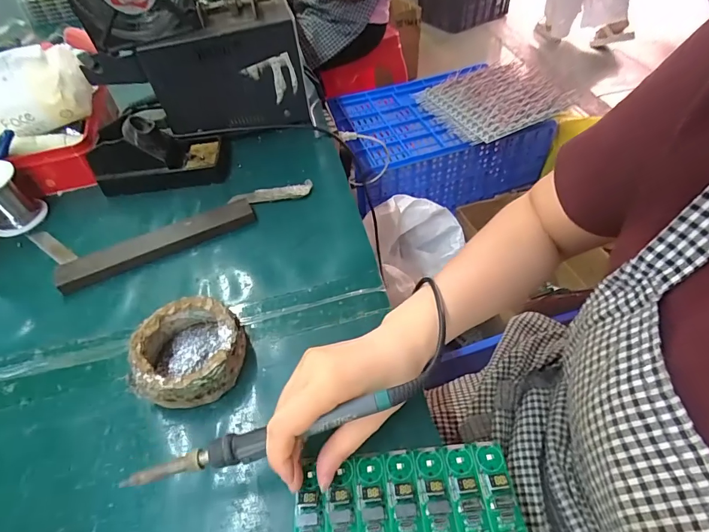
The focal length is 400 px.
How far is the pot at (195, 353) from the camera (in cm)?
34.1
